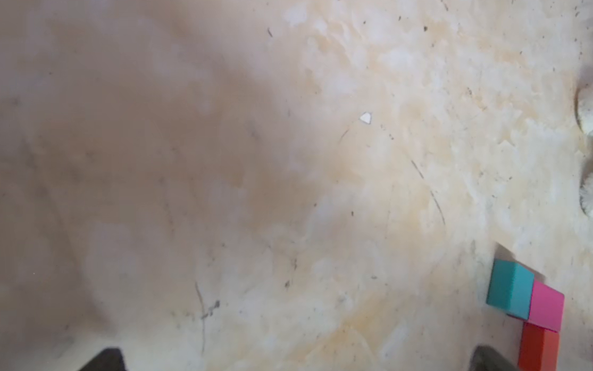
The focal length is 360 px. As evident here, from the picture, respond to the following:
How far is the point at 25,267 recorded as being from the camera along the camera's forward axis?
99mm

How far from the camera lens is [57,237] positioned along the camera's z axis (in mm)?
103

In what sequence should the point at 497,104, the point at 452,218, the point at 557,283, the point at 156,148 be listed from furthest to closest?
the point at 557,283
the point at 497,104
the point at 452,218
the point at 156,148

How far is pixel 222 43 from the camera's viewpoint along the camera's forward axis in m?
0.130

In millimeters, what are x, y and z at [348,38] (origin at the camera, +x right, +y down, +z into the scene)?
(24, -66, 168)

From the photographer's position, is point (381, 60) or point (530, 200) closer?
point (381, 60)

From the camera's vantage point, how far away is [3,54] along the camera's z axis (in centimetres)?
9.4

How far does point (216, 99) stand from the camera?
13.0 centimetres

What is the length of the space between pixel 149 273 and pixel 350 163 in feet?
0.319

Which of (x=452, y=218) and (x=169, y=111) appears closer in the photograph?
(x=169, y=111)

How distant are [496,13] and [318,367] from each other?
0.812ft

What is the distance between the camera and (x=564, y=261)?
326mm

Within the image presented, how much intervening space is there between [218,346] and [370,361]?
0.085m

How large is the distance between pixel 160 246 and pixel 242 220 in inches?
1.22

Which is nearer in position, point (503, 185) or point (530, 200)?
point (503, 185)

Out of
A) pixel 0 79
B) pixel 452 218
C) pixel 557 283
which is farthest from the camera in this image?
pixel 557 283

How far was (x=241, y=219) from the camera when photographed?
138mm

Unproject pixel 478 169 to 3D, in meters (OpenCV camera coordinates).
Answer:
(0.120, -0.011, 0.239)

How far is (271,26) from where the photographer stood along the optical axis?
0.468 ft

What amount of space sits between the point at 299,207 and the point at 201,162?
0.154 ft

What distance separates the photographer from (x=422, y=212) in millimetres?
204

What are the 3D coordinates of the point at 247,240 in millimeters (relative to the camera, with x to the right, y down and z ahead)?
(-19, 20, 140)

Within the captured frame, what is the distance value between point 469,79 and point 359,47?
10.0cm
